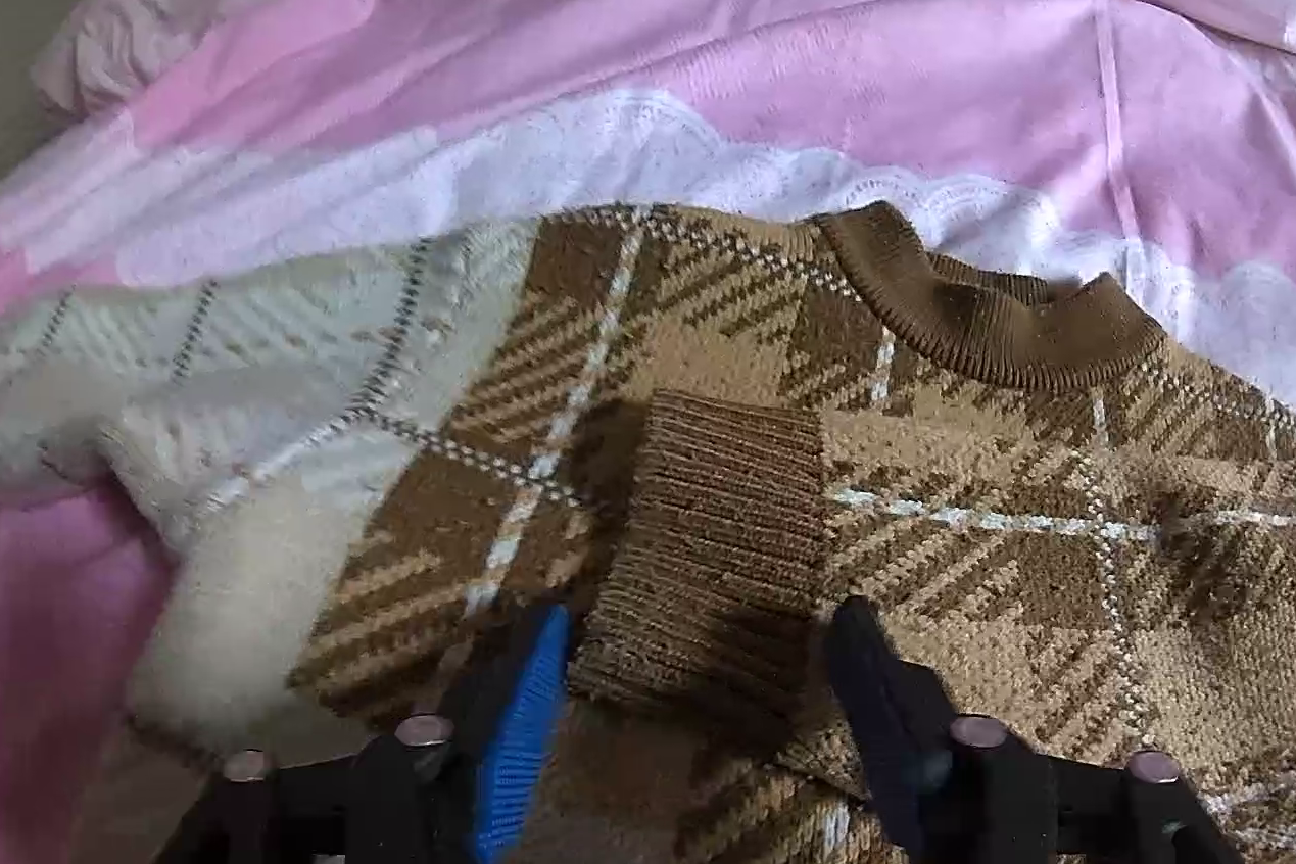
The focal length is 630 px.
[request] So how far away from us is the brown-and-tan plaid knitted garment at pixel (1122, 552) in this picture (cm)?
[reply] Maybe 14.6cm.
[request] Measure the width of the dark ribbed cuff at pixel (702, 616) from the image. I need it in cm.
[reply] About 4.3cm across.
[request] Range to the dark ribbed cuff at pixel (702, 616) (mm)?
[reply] It's 123mm away.
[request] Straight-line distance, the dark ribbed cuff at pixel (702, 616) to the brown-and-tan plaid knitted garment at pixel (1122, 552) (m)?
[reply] Best guess: 0.121m.
